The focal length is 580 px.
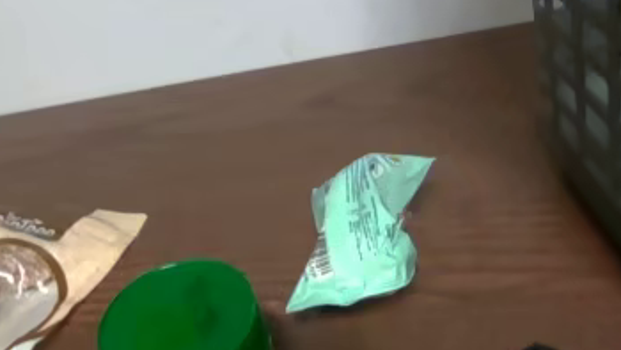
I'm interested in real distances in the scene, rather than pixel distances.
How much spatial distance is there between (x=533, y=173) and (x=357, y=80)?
20.9 centimetres

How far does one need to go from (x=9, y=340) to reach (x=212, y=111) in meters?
0.30

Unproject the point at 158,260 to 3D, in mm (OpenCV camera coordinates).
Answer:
(-105, 59, 386)

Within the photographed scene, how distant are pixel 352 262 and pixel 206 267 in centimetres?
8.6

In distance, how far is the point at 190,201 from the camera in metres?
0.44

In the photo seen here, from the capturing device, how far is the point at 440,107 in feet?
1.63

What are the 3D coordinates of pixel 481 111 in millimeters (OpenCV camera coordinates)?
(133, -51, 479)

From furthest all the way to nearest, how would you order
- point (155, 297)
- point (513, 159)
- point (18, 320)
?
1. point (513, 159)
2. point (18, 320)
3. point (155, 297)

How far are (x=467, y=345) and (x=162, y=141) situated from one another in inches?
13.21

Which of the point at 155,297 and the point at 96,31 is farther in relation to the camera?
the point at 96,31

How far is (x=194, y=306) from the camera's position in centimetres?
22.8

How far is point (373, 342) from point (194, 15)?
0.41 meters

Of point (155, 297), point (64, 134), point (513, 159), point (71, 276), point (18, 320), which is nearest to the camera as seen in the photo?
point (155, 297)

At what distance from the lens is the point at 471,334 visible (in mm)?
301

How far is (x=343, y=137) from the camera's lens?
480mm

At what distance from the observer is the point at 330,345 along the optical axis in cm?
30.6

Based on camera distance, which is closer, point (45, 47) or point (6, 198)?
point (6, 198)

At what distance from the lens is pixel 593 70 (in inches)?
11.47

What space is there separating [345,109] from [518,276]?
236 mm

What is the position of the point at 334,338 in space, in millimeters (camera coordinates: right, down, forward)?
(11, 86, 310)

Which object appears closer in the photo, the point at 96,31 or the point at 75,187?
the point at 75,187

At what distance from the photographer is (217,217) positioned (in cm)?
41.5

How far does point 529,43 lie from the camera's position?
1.852 feet
